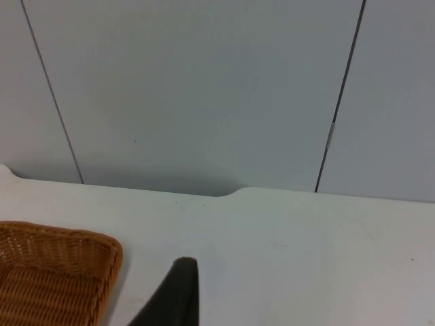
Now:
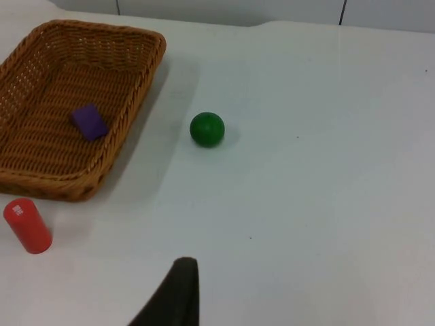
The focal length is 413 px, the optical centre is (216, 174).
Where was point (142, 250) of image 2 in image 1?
out of view
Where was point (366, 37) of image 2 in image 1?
[345, 209]
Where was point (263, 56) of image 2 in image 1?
[235, 239]
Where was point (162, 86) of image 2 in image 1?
[121, 293]
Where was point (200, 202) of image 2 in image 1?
out of view
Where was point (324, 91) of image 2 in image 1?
[303, 293]
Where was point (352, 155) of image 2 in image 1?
out of view
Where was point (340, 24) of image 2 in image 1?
[316, 191]
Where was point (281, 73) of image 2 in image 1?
[254, 265]
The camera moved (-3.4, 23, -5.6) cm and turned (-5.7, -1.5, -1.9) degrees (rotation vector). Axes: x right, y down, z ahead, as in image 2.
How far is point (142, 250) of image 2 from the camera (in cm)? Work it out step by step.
Same point in image 1: out of view, so can't triangulate
Depth ≈ 43.5 cm
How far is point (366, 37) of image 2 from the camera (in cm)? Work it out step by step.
Same point in image 1: (345, 209)
Lens distortion: small
Without the rotation = (345, 209) rotated by (5.7, 1.5, 1.9) degrees = (356, 172)
Parallax in y = 172 - 37 = 135 px
Pixels from centre = 172 - 174 = -2 px
Depth = (focal length × move down - pixels from centre × move ahead) / parallax = (413 × 23 - (-2) × (-5.6)) / 135 = (9499 - 11.2) / 135 = 9487.8 / 135 = 70.3 cm
